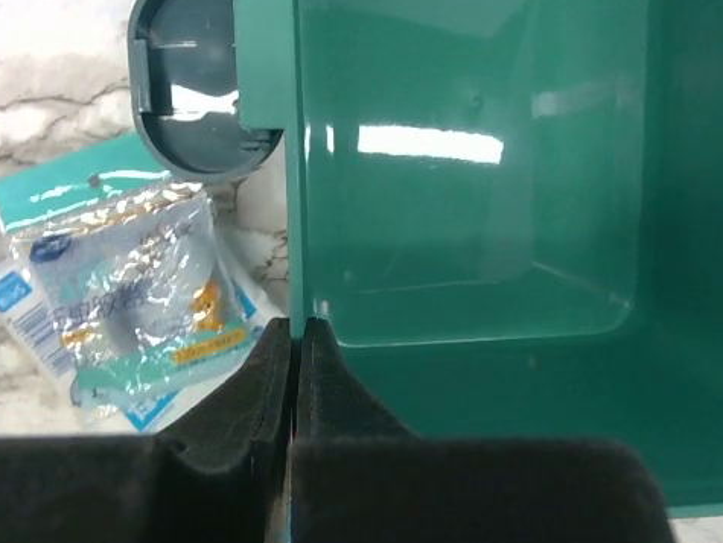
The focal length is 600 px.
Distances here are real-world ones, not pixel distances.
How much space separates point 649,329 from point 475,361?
68mm

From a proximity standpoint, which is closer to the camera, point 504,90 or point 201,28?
point 201,28

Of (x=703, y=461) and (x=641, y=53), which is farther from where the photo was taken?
(x=641, y=53)

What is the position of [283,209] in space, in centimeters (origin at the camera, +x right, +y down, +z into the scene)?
(-3.2, -2.6, 24.7)

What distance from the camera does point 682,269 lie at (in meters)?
0.22

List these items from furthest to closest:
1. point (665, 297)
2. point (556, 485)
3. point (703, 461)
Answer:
point (665, 297) → point (703, 461) → point (556, 485)

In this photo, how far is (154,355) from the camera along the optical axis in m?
0.22

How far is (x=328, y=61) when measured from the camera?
21.8 centimetres

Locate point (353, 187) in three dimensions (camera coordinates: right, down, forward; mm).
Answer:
(-3, -32, 230)

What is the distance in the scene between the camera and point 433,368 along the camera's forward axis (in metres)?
0.23

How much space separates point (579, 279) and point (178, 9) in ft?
0.58

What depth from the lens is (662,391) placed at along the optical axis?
0.20m

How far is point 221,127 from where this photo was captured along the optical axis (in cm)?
13.7

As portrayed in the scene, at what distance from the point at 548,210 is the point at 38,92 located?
0.21m

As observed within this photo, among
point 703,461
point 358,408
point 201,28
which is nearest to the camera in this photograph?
point 358,408

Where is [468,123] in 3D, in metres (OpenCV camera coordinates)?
(0.040, -0.056, 0.226)

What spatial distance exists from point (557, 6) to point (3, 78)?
0.699 ft

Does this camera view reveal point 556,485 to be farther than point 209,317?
No

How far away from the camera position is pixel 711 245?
20.9 cm

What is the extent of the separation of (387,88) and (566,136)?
0.07 meters

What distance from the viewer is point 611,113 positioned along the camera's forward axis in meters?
0.23

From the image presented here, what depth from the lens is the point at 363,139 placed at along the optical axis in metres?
0.23

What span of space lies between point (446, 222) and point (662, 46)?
0.325ft
